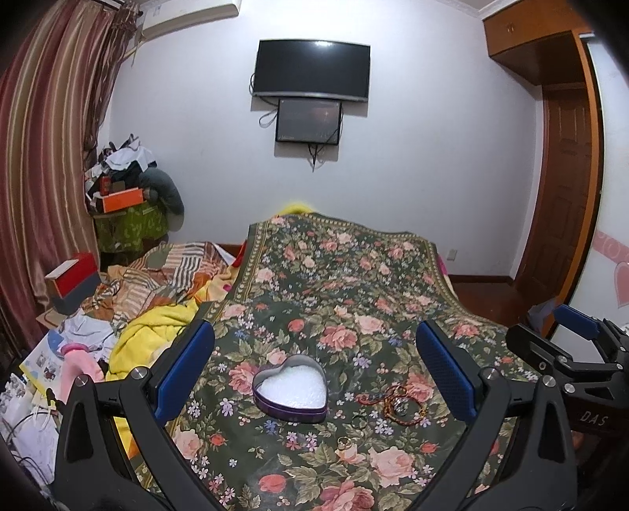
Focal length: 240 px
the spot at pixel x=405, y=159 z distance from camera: 1.50 m.
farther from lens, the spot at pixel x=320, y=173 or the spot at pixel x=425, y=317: The spot at pixel x=320, y=173.
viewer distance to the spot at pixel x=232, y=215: 1.65 m.
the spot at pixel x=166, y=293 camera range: 0.75 m.
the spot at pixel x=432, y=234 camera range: 1.71 m.
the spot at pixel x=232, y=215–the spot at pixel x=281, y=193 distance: 0.39 m.
